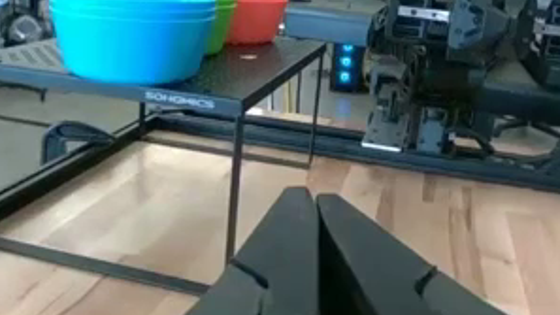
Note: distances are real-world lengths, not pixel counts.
> I want to know how far the spot at pixel 479,229 is from the spot at pixel 447,212.
Roughly 3.6cm in a straight line.
> Next, the distance between the spot at pixel 280,12 and the spot at pixel 451,214.
I'd say 27.1cm.
> Tell me the distance from the viewpoint to the spot at pixel 479,229.
52.0cm or so.
> Could you estimate how far the spot at pixel 112,246 is from the camera?
Approximately 47.0cm.
> Of the spot at pixel 359,248 and the spot at pixel 451,214, which one is farther from the camera?
I'd go with the spot at pixel 451,214.
> So how far away from us is the spot at pixel 447,212 in this picture?
54.8cm from the camera.
